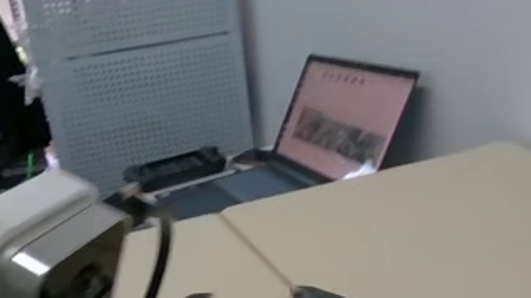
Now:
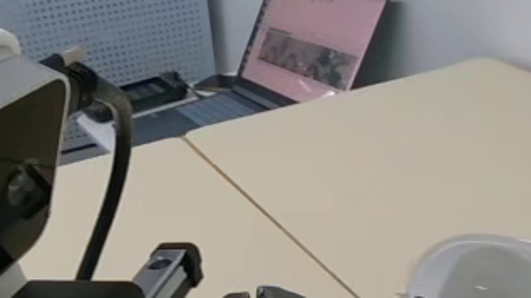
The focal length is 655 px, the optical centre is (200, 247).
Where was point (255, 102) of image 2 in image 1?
[290, 176]
